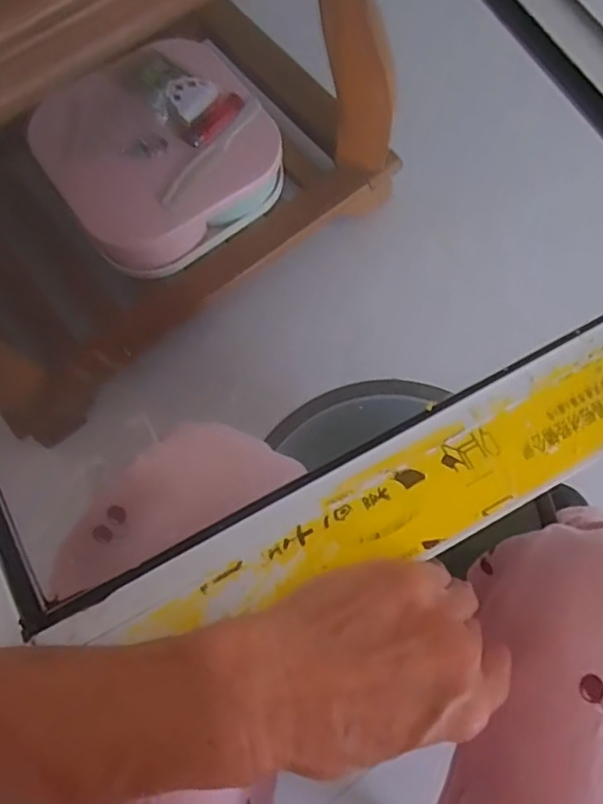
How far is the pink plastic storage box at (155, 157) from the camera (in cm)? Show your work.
Endpoints: (72, 213), (250, 92)
Real size ~ 25.7 cm
Size in pixels = sqrt((250 - 72)**2 + (213 - 92)**2) = 215 px
Focal length ~ 610 px
Depth = focal length * real size / size in pixels = 610 * 25.7 / 215 = 72.9 cm
